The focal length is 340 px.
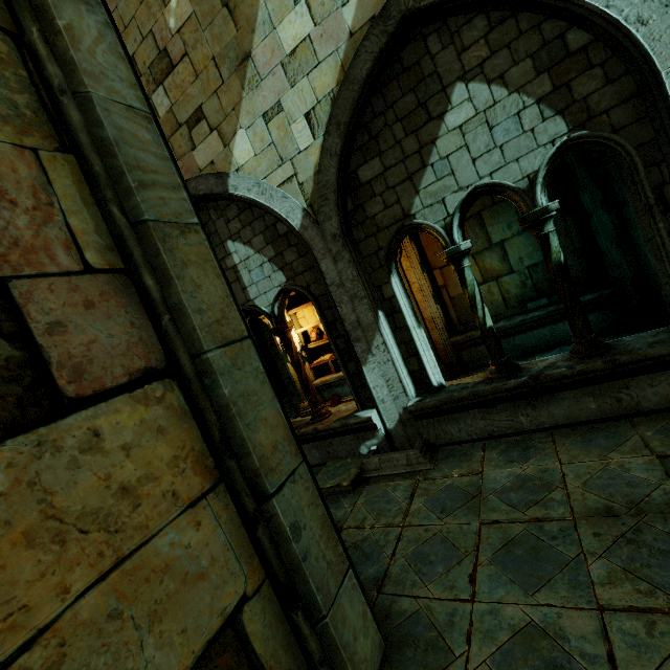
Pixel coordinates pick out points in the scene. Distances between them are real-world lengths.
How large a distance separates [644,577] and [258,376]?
2.88 meters

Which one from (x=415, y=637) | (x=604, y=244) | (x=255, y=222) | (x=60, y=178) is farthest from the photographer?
(x=604, y=244)

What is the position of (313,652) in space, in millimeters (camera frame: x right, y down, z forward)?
(-128, 1901, 2004)

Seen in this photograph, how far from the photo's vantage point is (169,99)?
5.75 metres

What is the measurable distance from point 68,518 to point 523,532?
10.9 feet

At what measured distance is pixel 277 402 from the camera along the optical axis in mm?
2393

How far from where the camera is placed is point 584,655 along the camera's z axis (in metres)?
1.97

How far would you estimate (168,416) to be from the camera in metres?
1.84

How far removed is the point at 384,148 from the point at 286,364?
21.5ft

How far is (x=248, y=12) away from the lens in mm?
4789

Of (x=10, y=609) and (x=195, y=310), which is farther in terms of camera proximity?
(x=195, y=310)

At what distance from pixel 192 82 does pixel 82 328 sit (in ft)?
18.7

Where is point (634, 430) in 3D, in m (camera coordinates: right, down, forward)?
(3.24, 1.03, 3.62)

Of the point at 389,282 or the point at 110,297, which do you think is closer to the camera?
the point at 110,297

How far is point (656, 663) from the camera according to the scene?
5.93ft

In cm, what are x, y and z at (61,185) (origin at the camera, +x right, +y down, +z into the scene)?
(-144, -79, 177)

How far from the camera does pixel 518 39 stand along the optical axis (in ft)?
11.9

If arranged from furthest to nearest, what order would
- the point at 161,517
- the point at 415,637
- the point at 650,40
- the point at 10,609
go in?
the point at 650,40, the point at 415,637, the point at 161,517, the point at 10,609

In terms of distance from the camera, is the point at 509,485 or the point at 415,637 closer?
the point at 415,637

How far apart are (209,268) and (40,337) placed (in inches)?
39.7

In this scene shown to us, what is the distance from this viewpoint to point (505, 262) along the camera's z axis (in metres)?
7.40

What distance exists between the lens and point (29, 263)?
1539 mm

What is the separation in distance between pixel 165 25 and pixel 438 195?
17.4 feet
